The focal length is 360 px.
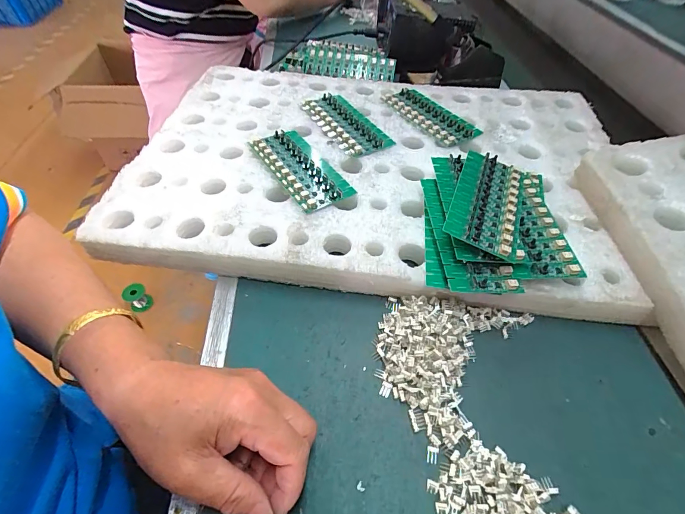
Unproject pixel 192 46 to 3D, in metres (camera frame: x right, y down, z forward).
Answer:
(-0.334, -0.467, 0.791)

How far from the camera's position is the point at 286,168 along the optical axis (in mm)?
386

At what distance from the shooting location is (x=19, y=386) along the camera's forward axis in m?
0.210

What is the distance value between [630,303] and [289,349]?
0.948 feet

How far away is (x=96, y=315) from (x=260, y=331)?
0.395ft

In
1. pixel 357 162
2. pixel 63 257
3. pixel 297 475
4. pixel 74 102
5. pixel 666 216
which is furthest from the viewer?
pixel 74 102

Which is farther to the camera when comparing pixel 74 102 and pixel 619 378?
pixel 74 102

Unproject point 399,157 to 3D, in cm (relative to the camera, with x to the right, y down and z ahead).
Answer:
(6.8, -11.8, 42.4)

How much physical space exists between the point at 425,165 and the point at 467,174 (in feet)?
0.242

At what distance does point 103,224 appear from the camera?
335mm

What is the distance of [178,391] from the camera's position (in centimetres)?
20.6

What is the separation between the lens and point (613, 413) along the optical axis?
0.897 feet

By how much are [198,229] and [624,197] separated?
39.8 cm

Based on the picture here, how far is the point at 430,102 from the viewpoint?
50.3 centimetres

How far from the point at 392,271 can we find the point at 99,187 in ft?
6.119

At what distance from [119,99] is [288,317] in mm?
1432

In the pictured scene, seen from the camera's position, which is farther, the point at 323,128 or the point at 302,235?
the point at 323,128

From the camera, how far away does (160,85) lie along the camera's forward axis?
0.833m

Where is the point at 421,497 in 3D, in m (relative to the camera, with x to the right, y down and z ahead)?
(0.052, 0.157, 0.233)

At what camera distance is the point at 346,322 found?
1.036 ft

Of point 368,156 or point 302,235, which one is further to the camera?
point 368,156

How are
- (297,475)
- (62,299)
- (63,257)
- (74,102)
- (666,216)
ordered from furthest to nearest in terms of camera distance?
(74,102) → (666,216) → (63,257) → (62,299) → (297,475)

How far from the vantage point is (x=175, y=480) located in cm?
19.0
